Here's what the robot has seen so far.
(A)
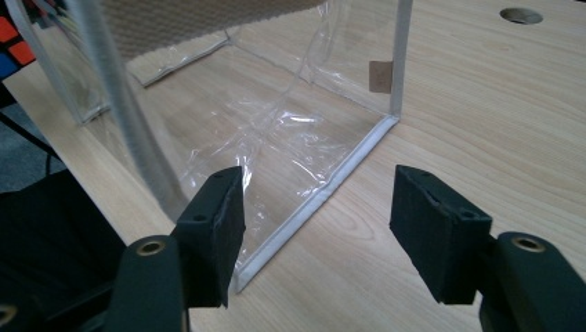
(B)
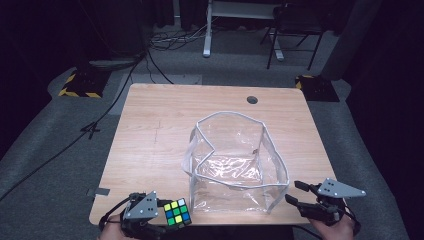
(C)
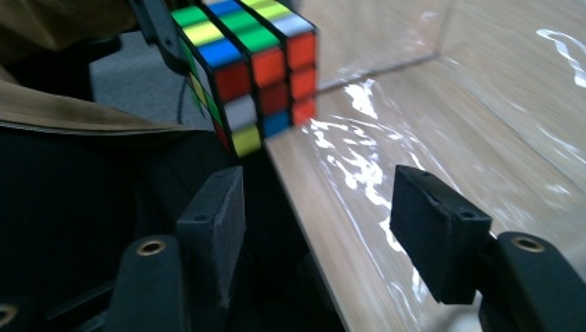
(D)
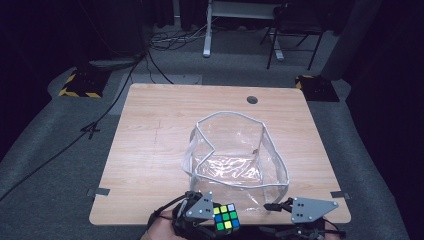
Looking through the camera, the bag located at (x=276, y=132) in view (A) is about two hundred seventy-seven millimetres away.
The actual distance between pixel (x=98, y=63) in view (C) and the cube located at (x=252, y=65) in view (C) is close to one thousand five hundred sixty-eight millimetres.
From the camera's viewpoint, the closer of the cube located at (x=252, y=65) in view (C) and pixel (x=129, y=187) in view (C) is the cube located at (x=252, y=65) in view (C).
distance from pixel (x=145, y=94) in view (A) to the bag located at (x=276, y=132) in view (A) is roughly one hundred fifty-nine millimetres
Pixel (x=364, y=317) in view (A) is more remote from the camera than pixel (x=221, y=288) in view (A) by one hundred two millimetres.
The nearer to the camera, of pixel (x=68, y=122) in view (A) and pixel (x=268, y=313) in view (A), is pixel (x=268, y=313) in view (A).
